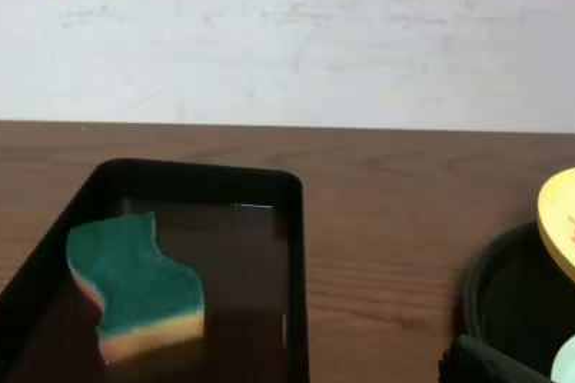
Question: Would the sponge survive a crop that discards the left half of the image?
Answer: No.

Question: Scanning sideways across the image, starting from which edge, right or left, would the sponge turn up sooner?
Answer: Left.

